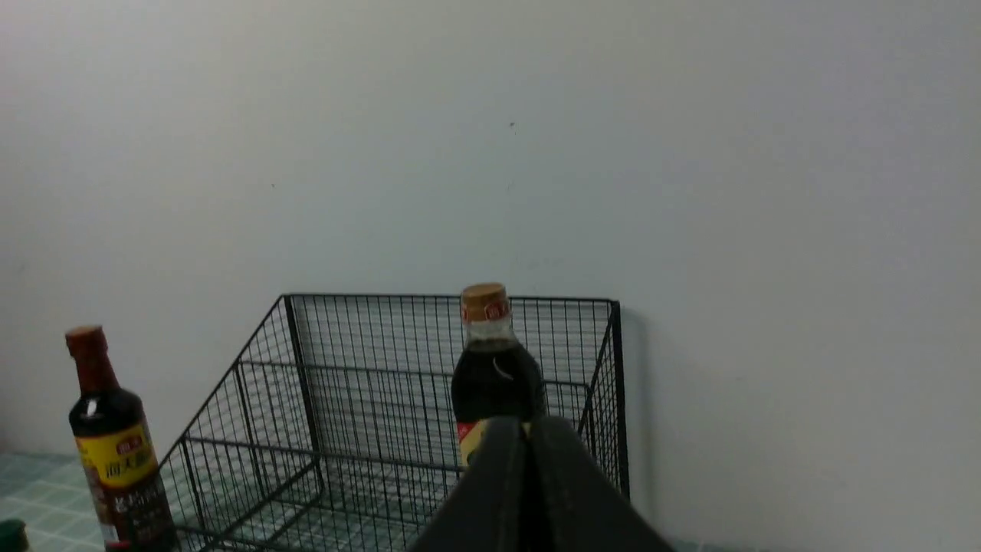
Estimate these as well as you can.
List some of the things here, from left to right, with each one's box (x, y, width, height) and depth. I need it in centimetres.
- dark sauce bottle: [66, 326, 110, 226]; 50.7 cm
- black wire basket: [161, 294, 467, 258]; 76.3 cm
- dark sauce bottle: [451, 284, 95, 183]; 48.0 cm

